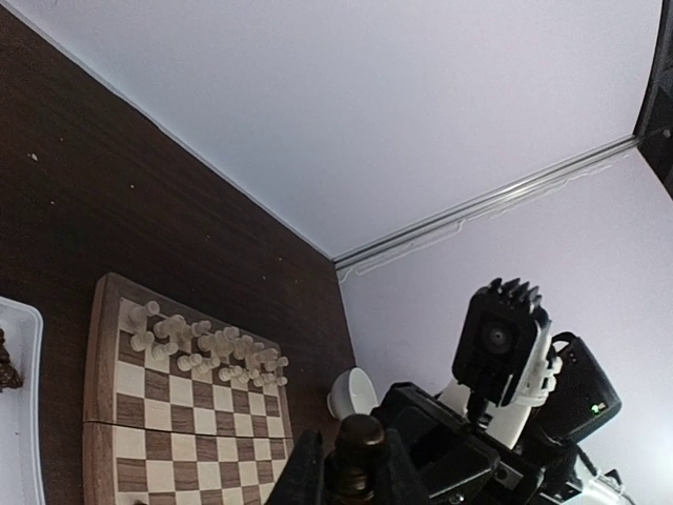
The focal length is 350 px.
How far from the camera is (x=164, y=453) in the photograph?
0.263 meters

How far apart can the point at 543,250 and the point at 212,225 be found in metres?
0.743

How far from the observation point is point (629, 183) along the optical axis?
729 millimetres

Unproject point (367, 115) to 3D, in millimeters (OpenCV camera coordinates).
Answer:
(37, -259, 585)

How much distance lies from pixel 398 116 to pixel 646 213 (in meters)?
0.700

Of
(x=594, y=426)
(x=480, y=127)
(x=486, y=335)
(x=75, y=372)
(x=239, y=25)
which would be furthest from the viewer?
(x=480, y=127)

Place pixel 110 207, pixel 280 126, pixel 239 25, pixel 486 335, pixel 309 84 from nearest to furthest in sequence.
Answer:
1. pixel 486 335
2. pixel 110 207
3. pixel 239 25
4. pixel 309 84
5. pixel 280 126

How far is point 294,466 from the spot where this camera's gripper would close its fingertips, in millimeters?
26

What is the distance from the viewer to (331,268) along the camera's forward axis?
0.915m

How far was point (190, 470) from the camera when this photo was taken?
279 mm

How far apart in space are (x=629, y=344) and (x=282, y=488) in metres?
0.862

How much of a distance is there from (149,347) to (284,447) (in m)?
0.229

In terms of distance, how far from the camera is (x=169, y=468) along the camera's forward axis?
0.259 metres

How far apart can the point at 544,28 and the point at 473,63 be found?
0.153 metres

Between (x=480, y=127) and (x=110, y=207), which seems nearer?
(x=110, y=207)

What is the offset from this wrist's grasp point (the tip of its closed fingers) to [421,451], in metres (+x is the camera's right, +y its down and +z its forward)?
(0.034, 0.036, 0.055)

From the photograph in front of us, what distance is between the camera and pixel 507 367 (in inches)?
5.56

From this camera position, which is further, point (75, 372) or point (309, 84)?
point (309, 84)

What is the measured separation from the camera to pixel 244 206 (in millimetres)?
623

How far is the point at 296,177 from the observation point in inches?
26.71

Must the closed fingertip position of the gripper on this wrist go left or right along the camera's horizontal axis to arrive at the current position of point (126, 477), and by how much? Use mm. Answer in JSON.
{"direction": "left", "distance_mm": 182}

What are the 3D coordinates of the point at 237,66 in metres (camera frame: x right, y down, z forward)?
(-0.159, -0.284, 0.445)

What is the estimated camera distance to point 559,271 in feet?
2.452

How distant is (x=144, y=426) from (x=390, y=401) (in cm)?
22.8

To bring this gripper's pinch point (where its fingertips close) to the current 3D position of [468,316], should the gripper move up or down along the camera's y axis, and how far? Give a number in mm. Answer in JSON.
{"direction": "up", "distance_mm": 29}

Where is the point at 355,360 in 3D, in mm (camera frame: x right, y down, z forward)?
(25, 252, 891)

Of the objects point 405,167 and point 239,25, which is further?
point 405,167
